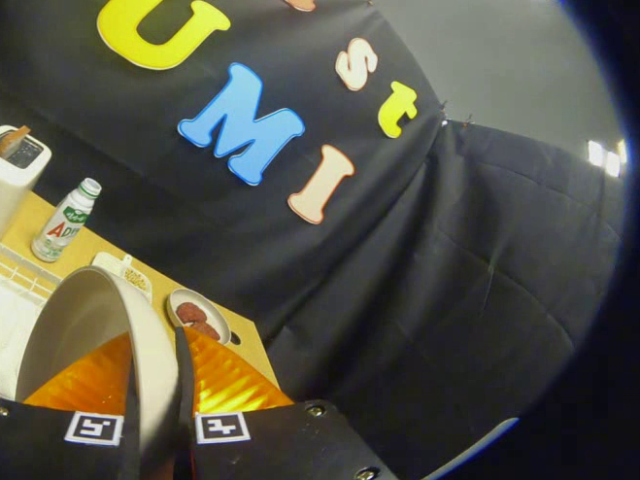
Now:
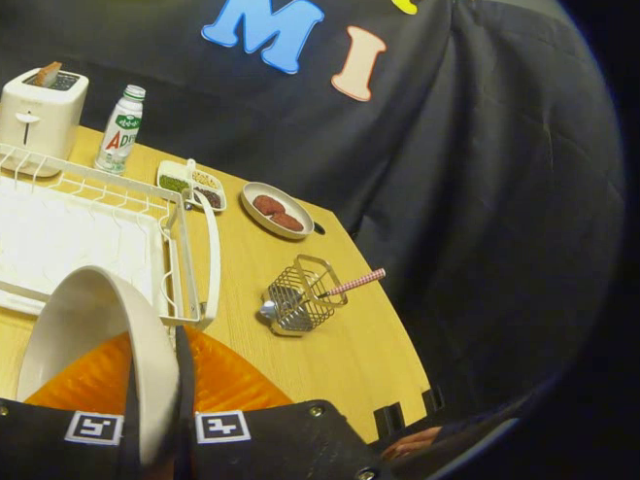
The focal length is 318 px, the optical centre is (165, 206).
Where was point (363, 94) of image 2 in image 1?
[315, 217]
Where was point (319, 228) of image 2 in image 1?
[235, 338]
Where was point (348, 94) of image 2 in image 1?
[300, 215]
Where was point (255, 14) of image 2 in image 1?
[238, 117]
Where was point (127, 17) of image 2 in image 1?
[115, 92]
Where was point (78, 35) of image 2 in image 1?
[59, 93]
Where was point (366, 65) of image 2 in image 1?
[328, 188]
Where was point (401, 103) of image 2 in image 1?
[350, 228]
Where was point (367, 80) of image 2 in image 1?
[324, 203]
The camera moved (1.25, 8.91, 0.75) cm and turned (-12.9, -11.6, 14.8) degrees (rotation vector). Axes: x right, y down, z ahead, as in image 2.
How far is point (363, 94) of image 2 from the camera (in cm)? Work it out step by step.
In image 1: (315, 217)
Lens distortion: too large to triangulate
Depth ≈ 87.4 cm
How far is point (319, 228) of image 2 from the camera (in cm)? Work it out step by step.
In image 1: (235, 338)
Lens distortion: too large to triangulate
Depth ≈ 72.6 cm
